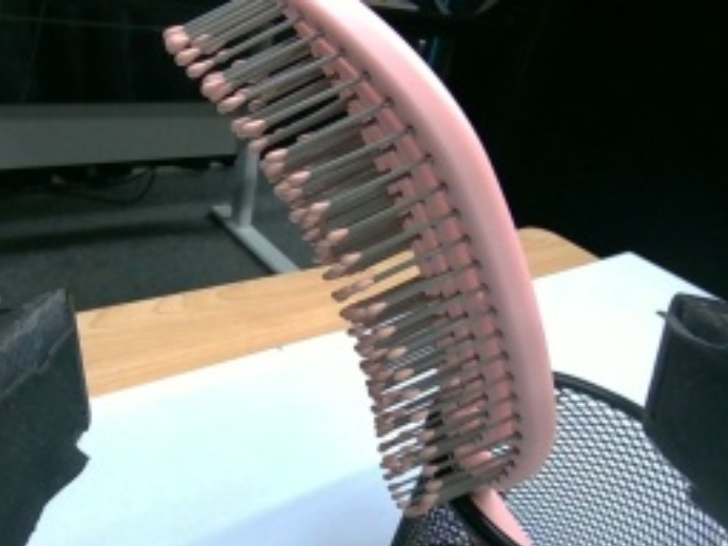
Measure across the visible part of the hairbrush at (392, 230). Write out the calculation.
Physical size ≈ 3.2 cm
Opposite edges: (324, 265), (495, 178)
Size in the image = sqrt((495 - 324)^2 + (265 - 178)^2) = 192 px
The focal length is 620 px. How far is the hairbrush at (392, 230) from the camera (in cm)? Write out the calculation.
Depth = focal length * physical size / size in the image = 620 * 3.2 / 192 = 10.3 cm
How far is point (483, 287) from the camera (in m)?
0.104
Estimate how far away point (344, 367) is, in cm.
36.2
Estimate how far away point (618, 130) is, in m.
1.227
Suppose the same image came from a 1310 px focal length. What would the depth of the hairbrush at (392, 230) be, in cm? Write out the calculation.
Depth = focal length * physical size / size in the image = 1310 * 3.2 / 192 = 21.8 cm
